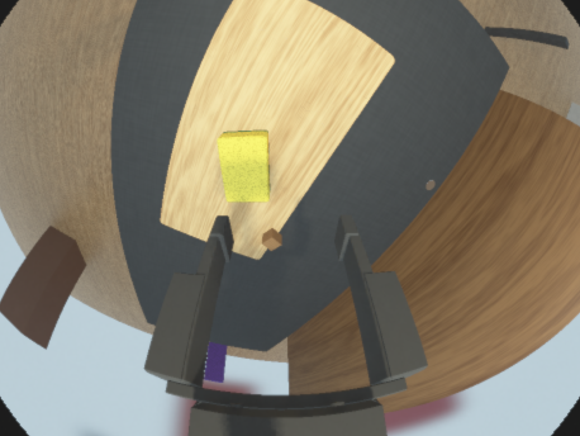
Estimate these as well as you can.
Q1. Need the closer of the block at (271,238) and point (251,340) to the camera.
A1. The block at (271,238) is closest.

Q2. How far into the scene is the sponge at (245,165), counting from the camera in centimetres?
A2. I'd say 30.7 cm.

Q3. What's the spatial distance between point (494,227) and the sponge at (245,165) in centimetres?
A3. About 53.3 cm apart.

